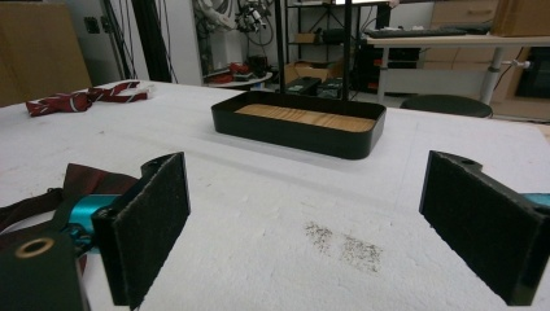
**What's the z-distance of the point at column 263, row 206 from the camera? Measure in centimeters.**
Roughly 21.6 centimeters

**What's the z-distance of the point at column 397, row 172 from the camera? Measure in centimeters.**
Roughly 24.9 centimeters

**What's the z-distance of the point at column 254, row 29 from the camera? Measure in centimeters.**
Roughly 272.5 centimeters

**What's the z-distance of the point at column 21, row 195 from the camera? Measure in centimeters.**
Roughly 24.6 centimeters

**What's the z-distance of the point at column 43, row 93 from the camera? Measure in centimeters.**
Roughly 156.8 centimeters

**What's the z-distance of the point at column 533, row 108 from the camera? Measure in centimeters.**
Roughly 194.6 centimeters

